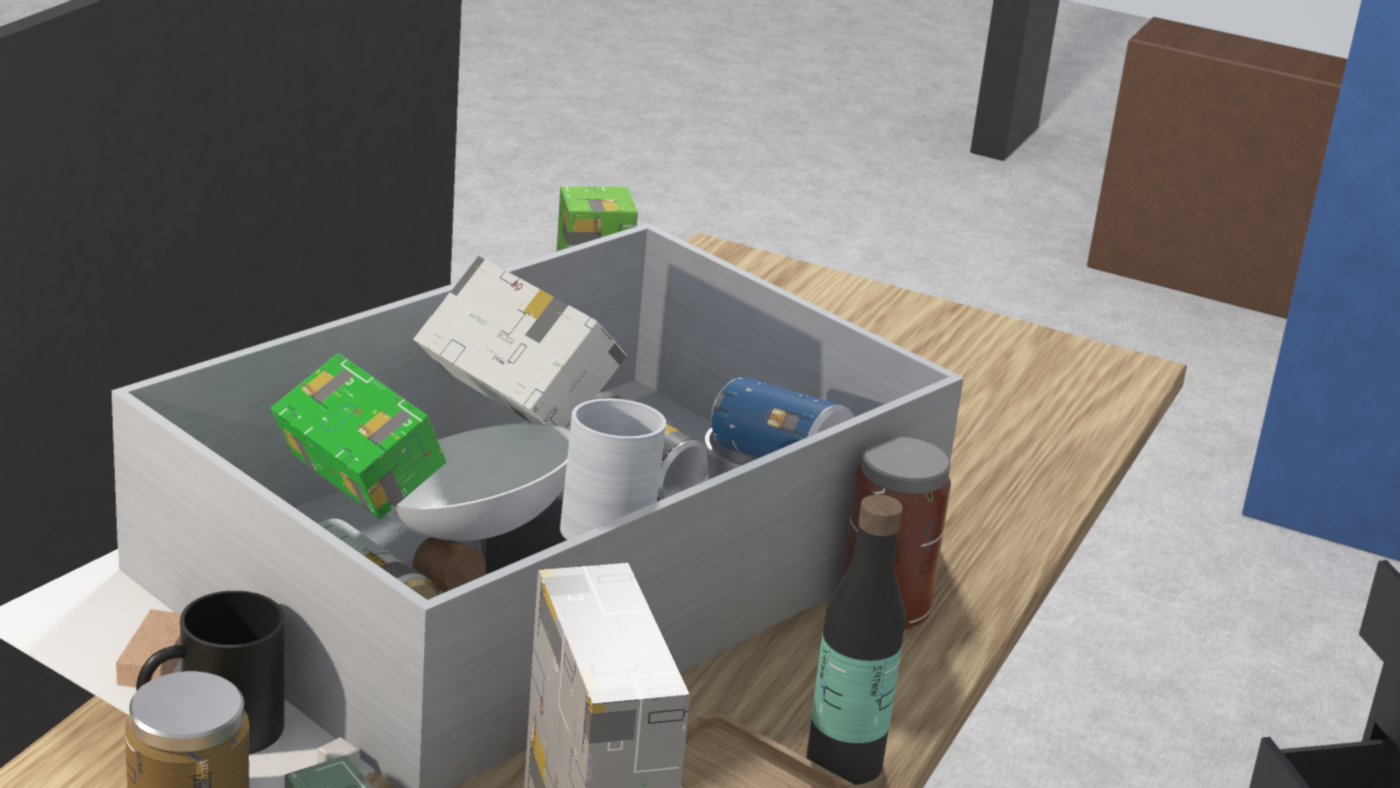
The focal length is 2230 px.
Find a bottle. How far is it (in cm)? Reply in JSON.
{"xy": [860, 652], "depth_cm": 164.5}
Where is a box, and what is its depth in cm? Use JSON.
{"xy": [359, 435], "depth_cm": 176.5}
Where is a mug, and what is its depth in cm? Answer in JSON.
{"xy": [235, 662], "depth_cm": 162.6}
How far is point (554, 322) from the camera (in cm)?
190.3
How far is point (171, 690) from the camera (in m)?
1.56
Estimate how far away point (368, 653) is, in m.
1.63
